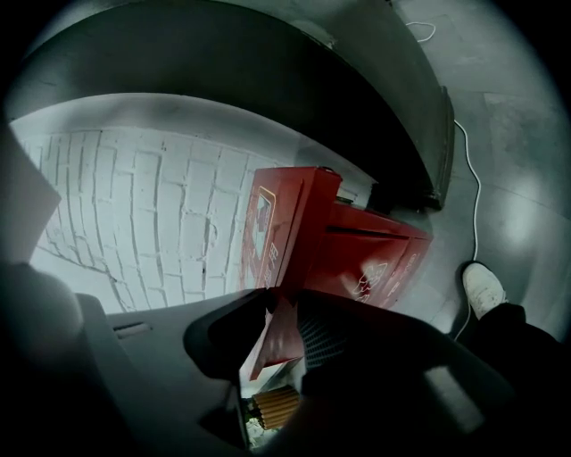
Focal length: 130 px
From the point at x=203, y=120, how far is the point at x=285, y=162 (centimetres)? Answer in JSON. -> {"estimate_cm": 19.2}
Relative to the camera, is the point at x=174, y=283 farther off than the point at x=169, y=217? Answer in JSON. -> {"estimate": true}
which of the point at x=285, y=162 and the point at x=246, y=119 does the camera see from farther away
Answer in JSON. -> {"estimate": "point at x=285, y=162"}
